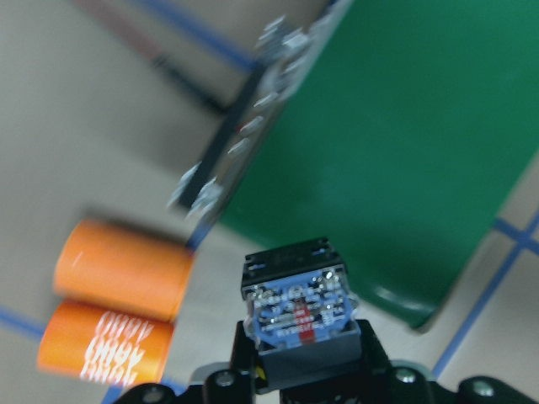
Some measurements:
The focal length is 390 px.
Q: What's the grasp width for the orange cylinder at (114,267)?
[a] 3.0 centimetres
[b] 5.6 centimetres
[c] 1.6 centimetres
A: b
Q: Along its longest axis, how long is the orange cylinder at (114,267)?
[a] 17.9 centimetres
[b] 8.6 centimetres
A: b
